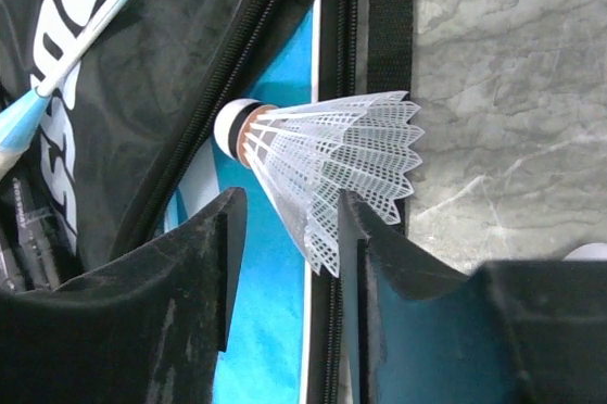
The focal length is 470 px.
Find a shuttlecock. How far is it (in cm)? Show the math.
Pixel: (330, 160)
Edges: (269, 199), (406, 93)
Span in pixels = sqrt((406 - 269)^2 + (199 - 93)^2) = 173 px
Actual span ≈ 5.8 cm
Distance = focal length * actual span / span in pixels = 470 * 5.8 / 173 = 15.8 cm
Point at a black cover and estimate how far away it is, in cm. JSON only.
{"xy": [91, 13], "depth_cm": 22.6}
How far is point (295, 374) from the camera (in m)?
0.217
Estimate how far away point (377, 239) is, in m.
0.097
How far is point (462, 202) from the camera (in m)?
0.182
